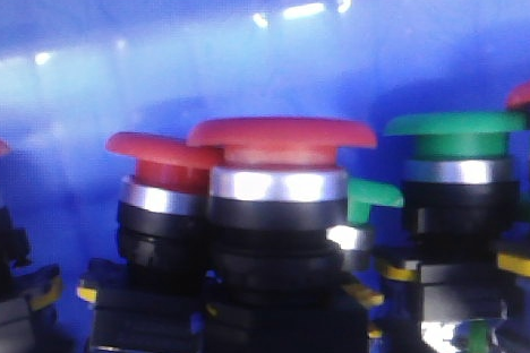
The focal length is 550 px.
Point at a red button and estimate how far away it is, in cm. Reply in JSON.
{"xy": [171, 165], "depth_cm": 13.0}
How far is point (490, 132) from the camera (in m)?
0.139
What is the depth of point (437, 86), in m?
0.170
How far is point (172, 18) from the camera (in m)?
0.158
